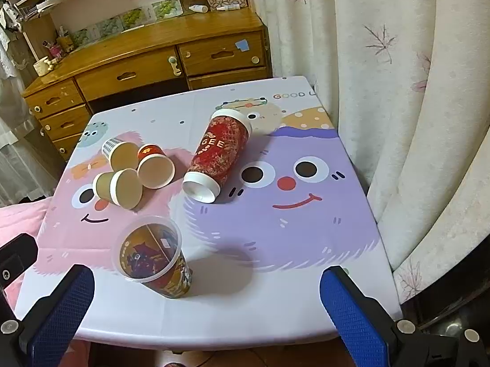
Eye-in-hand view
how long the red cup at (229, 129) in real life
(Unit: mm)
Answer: 199
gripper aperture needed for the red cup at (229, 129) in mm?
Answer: 75
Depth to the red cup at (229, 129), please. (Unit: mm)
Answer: 522
